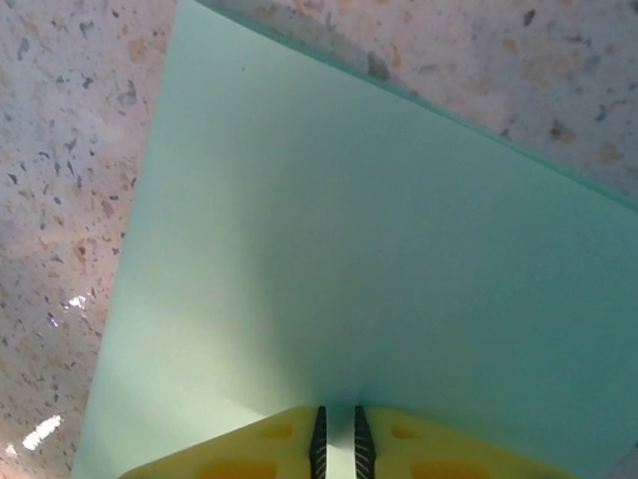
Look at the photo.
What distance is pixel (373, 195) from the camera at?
approx. 7.8 centimeters
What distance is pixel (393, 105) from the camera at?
approx. 7.3 centimeters
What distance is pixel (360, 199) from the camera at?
approx. 7.9 centimeters
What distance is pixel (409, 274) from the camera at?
approx. 7.9 centimeters
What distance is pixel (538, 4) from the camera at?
approx. 6.2 centimeters
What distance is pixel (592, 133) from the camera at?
approx. 6.4 centimeters
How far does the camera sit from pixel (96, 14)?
approx. 9.0 centimeters
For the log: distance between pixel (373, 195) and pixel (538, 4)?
approx. 3.4 centimeters
